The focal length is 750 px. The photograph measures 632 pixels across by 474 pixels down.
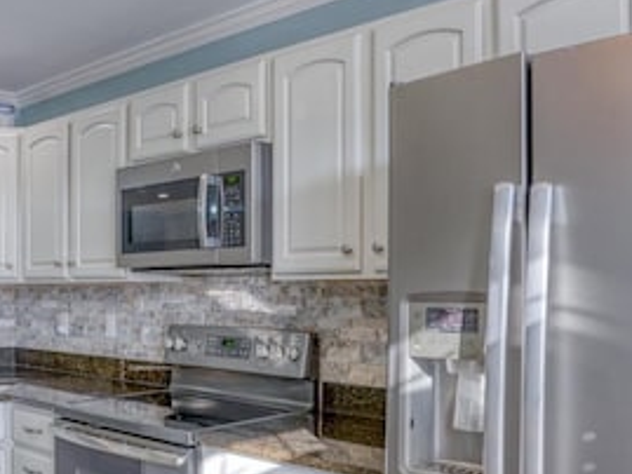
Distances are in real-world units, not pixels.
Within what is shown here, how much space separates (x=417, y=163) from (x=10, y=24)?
2191 millimetres

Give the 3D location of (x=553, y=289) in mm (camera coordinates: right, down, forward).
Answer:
(422, 102, 1446)

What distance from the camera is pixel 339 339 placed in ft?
8.86

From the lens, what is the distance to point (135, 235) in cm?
292

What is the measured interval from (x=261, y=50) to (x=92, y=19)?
2.39 ft

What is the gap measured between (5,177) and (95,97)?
0.61 metres

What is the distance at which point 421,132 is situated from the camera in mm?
1674

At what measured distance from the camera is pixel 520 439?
143 centimetres

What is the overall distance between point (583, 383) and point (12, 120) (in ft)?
11.3

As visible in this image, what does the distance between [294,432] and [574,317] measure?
1.14m

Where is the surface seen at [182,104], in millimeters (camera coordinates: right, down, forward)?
(-517, -499, 2852)

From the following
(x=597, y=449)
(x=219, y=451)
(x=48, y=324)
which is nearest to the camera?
(x=597, y=449)

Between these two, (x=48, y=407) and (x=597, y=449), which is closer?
(x=597, y=449)

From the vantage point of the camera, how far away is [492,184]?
1559 mm

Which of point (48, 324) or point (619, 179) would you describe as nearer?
point (619, 179)

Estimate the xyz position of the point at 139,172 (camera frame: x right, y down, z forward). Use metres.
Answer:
(-0.70, -0.25, 2.92)

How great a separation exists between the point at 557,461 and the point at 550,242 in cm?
40

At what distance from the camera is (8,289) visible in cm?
411

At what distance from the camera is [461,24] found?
220 centimetres

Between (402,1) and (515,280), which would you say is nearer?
(515,280)

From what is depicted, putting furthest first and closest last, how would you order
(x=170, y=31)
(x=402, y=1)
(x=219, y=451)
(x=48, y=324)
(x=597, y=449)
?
1. (x=48, y=324)
2. (x=170, y=31)
3. (x=402, y=1)
4. (x=219, y=451)
5. (x=597, y=449)

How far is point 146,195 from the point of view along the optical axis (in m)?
2.89

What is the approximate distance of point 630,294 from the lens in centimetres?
139
